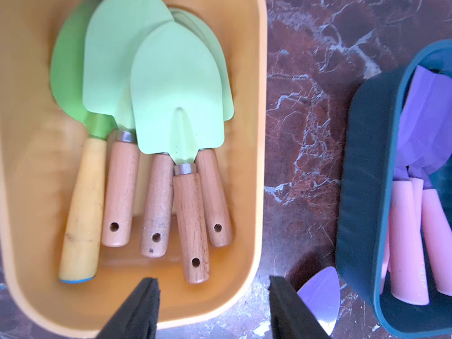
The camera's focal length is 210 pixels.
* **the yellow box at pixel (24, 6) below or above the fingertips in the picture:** above
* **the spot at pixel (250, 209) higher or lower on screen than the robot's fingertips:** higher
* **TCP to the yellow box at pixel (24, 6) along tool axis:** 10.2 cm
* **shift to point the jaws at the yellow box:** 12.0 cm left / 11.2 cm up
